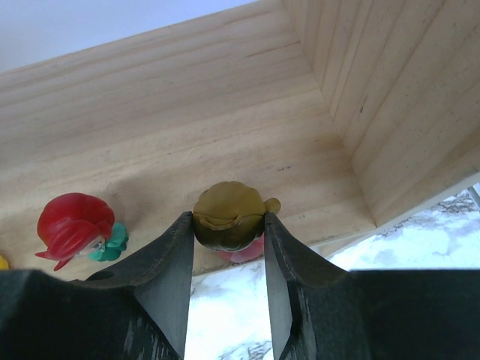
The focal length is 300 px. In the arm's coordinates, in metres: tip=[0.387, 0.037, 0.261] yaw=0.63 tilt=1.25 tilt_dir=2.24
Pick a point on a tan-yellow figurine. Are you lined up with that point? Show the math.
Tan-yellow figurine: at (230, 209)
Spot straight below the gripper: (230, 220)
Gap right in the picture ~ 0.004 m
Gap up in the picture ~ -0.002 m
Picture right, in the arm's axes = (cos(yaw), sin(yaw)) = (cos(0.63), sin(0.63)) = (0.808, 0.589)
Picture up, in the arm's axes = (-sin(yaw), cos(yaw)) = (-0.589, 0.808)
Move = gap right * picture right + gap up * picture up = 0.004 * (0.808, 0.589) + (-0.002) * (-0.589, 0.808) = (0.004, 0.001) m
Goal = tip + move = (0.387, 0.037) + (0.004, 0.001) = (0.391, 0.038) m
Distance to move = sqrt(0.004**2 + 0.001**2) = 0.004 m
Lined up (within 0.02 m)? 0.004 < 0.02, so yes
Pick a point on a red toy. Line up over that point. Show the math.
Red toy: at (76, 223)
Spot straight below the gripper: (230, 220)
Gap right in the picture ~ -0.073 m
Gap up in the picture ~ -0.003 m
Picture right, in the arm's axes = (cos(yaw), sin(yaw)) = (cos(0.63), sin(0.63)) = (0.808, 0.589)
Picture up, in the arm's axes = (-sin(yaw), cos(yaw)) = (-0.589, 0.808)
Move = gap right * picture right + gap up * picture up = -0.073 * (0.808, 0.589) + (-0.003) * (-0.589, 0.808) = (-0.057, -0.045) m
Goal = tip + move = (0.387, 0.037) + (-0.057, -0.045) = (0.330, -0.008) m
Distance to move = sqrt((-0.057)**2 + (-0.045)**2) = 0.073 m
Lined up before moving (within 0.02 m)? 0.073 >= 0.02, so no
